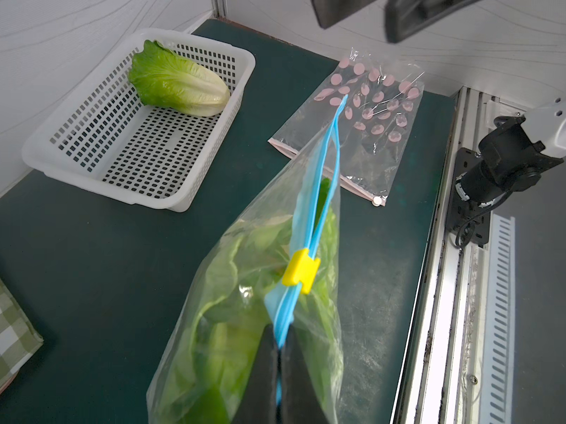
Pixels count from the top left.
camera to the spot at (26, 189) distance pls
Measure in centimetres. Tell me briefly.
Roughly 42.6 cm from the viewpoint.
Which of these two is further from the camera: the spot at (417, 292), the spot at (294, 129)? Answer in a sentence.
That would be the spot at (294, 129).
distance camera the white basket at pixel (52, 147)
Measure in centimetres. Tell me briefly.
Roughly 36.6 cm from the viewpoint.
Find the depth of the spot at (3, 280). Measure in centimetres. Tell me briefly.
Approximately 36.2 cm.
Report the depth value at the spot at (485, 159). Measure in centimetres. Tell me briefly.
Roughly 39.2 cm from the viewpoint.
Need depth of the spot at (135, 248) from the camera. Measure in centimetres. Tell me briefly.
Looks like 39.4 cm.
